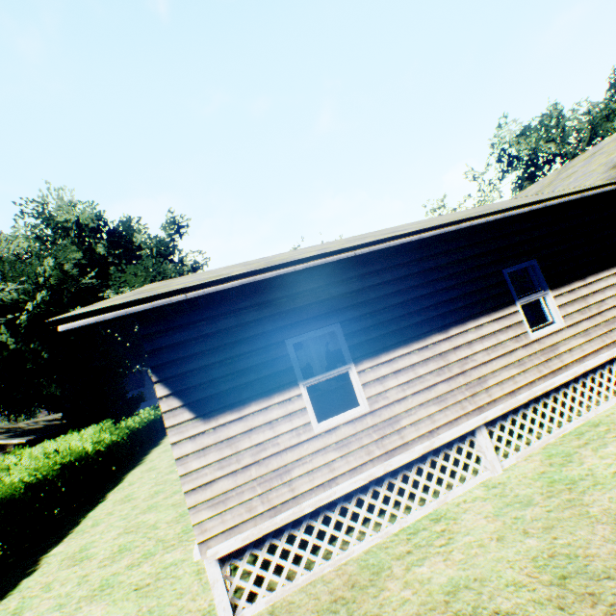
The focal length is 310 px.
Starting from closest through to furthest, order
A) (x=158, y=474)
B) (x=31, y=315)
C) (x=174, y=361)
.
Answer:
(x=174, y=361)
(x=158, y=474)
(x=31, y=315)

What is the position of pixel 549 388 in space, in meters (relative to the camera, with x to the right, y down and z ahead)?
(4.87, 1.62, 6.21)

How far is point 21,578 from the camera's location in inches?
320

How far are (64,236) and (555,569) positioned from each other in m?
44.5

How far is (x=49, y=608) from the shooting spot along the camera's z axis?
6.28 meters

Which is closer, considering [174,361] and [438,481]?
[174,361]

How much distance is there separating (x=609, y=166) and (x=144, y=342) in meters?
11.0

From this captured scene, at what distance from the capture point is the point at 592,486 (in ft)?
15.2

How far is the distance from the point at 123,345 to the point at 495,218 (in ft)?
130

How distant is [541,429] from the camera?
674 cm

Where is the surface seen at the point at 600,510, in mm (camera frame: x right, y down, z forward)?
(3938, 2731, 4152)

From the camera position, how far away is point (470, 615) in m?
3.37

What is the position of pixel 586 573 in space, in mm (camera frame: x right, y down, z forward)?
(3076, 2928, 3400)

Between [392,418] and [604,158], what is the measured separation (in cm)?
968

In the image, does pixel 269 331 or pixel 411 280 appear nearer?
pixel 269 331

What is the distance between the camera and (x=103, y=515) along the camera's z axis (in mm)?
11055

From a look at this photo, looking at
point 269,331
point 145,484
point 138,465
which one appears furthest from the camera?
point 138,465

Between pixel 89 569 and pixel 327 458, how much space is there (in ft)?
23.5

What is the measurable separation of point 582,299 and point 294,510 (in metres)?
7.69

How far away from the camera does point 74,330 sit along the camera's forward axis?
11.6ft

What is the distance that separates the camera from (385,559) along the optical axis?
15.0 feet

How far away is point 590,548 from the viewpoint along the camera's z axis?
145 inches

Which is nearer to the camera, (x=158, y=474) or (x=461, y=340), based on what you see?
(x=461, y=340)
